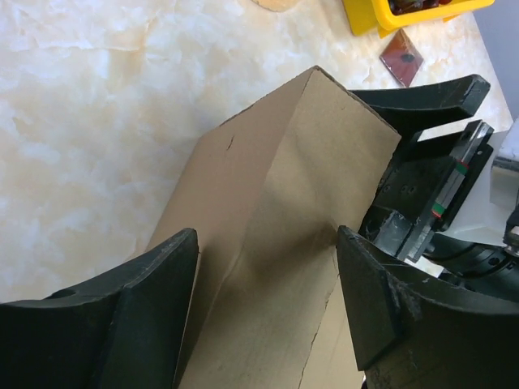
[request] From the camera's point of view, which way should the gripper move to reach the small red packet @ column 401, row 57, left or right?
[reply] right
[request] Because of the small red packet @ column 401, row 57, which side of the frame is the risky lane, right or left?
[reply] right
